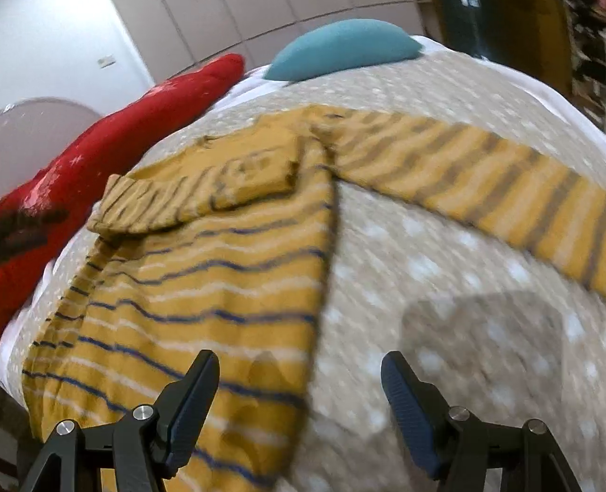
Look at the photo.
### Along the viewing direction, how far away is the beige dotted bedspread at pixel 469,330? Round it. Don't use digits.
thirteen centimetres

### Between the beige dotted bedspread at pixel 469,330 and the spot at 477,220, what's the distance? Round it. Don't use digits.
eight centimetres

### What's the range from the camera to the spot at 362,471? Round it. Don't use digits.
ten centimetres

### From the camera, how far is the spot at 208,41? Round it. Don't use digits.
one hundred sixty centimetres

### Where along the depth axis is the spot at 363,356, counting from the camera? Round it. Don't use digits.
fourteen centimetres

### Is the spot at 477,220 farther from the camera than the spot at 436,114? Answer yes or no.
no

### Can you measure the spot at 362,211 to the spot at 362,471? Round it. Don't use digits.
eighteen centimetres

